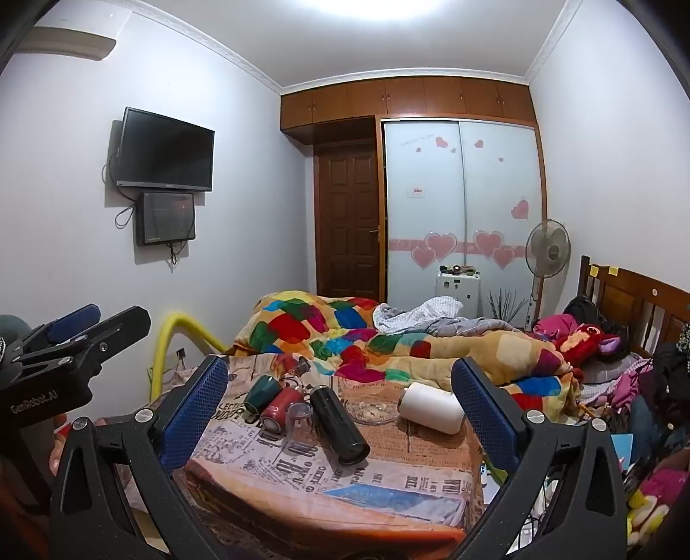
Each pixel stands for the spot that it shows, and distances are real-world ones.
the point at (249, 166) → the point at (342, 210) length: 1305mm.
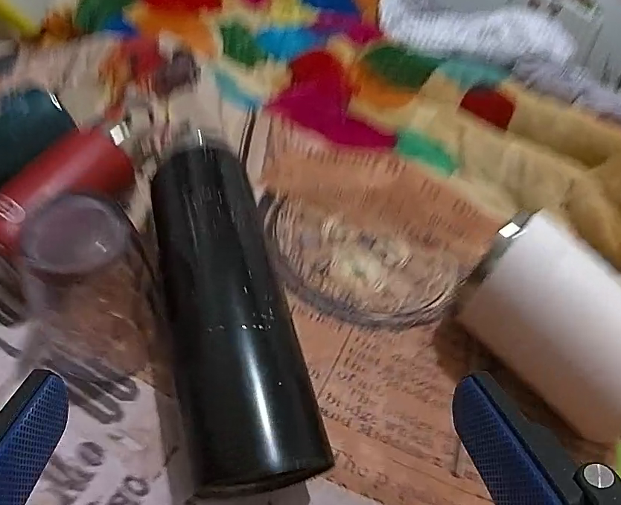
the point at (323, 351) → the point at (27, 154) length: 228mm.
